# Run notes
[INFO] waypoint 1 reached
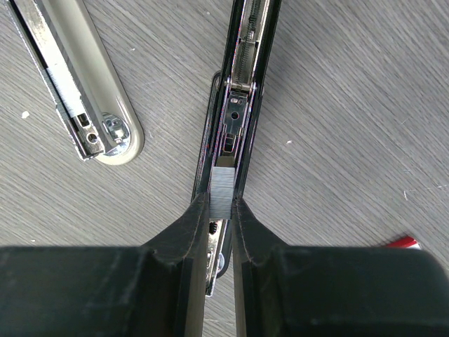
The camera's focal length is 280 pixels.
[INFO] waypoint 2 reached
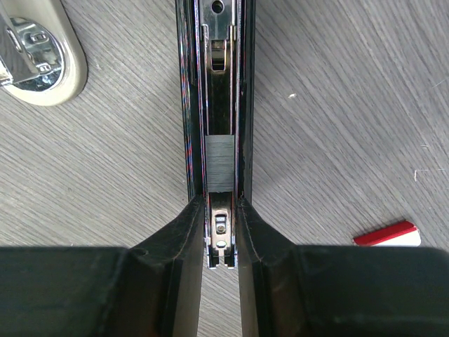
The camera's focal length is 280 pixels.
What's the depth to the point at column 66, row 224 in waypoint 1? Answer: About 204 millimeters
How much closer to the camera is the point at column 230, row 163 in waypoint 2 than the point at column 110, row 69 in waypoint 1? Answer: 40 millimeters
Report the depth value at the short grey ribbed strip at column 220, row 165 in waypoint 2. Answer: About 124 millimeters
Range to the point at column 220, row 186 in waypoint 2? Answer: About 128 millimeters
